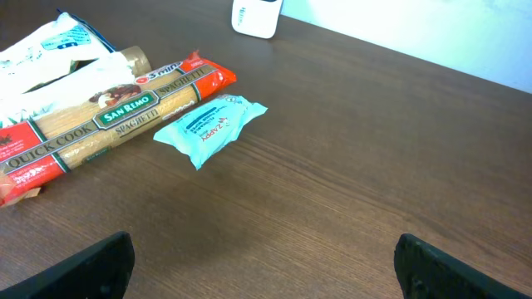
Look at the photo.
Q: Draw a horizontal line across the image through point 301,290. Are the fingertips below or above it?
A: Above
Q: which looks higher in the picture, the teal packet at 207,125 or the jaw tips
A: The teal packet at 207,125
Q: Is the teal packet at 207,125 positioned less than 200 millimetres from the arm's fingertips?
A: No
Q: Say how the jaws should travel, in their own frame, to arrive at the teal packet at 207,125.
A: 70 millimetres to the left, 40 millimetres down, 237 millimetres forward
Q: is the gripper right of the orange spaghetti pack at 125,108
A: Yes
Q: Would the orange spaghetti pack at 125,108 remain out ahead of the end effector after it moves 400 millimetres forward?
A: No
